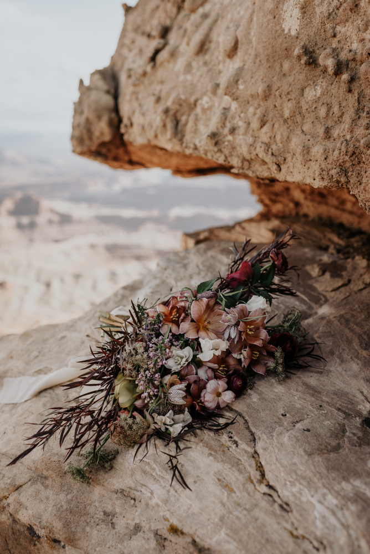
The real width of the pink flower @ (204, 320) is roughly 0.074 m.
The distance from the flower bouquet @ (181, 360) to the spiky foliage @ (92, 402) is 0.155 m.
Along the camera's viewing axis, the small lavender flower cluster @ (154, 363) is 0.616 m out.
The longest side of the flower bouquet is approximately 0.555 m.
